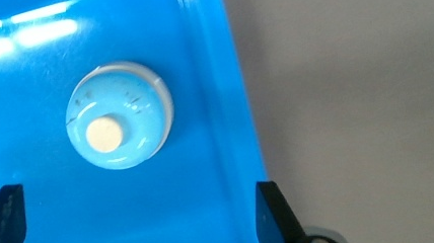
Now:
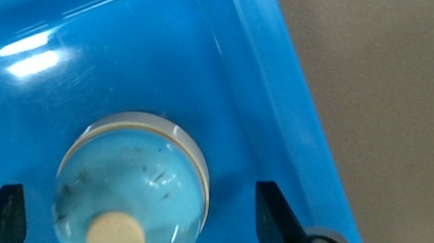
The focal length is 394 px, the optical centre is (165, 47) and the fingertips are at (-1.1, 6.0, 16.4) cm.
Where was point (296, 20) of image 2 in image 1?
[240, 11]
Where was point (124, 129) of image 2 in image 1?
[117, 70]
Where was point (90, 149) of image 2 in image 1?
[94, 79]
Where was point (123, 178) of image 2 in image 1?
[113, 98]
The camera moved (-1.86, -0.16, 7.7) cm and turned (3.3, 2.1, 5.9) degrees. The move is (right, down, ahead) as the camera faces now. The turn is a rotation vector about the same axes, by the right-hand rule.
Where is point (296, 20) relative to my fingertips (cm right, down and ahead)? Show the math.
Same point in image 1: (240, 11)
Lens distortion: small
With the camera's turn undone = (240, 11) rotated by (-3.3, -2.1, -5.9) degrees = (222, 27)
Disparity in x = 222 - 296 = -74 px
Pixels from centre = 222 - 165 = 57 px
Depth = (focal length × move right - pixels from centre × move ahead) / disparity = (394 × (-1.86) - 57 × 7.7) / (-74) = (-732.84 - 438.9) / (-74) = -1171.74 / (-74) = 15.8 cm
Right of the camera = (x - centre x) × depth / focal length = (296 - 165) × 15.8 / 394 = 5.3 cm
Down from the camera = (y - centre y) × depth / focal length = (20 - 47) × 15.8 / 394 = -1.1 cm
Offset = (right, down, depth) - fingertips = (5.3, -1.1, 15.8) - (-1.1, 6.0, 16.4) = (6.4, -7.1, -0.6) cm
Between the fingers? no
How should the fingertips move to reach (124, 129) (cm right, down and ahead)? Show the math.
Same point in image 1: (117, 70)
Lens distortion: small
With the camera's turn undone = (117, 70) rotated by (-3.3, -2.1, -5.9) degrees = (106, 99)
Disparity in y = 99 - 129 = -30 px
Pixels from centre = 99 - 47 = 52 px
Depth = (focal length × move down - pixels from centre × move ahead) / disparity = (394 × (-0.16) - 52 × 7.7) / (-30) = (-63.04 - 400.4) / (-30) = -463.44 / (-30) = 15.4 cm
Right of the camera = (x - centre x) × depth / focal length = (124 - 165) × 15.4 / 394 = -1.6 cm
Down from the camera = (y - centre y) × depth / focal length = (129 - 47) × 15.4 / 394 = 3.2 cm
Offset = (right, down, depth) - fingertips = (-1.6, 3.2, 15.4) - (-1.1, 6.0, 16.4) = (-0.5, -2.8, -1.0) cm
Between the fingers? no
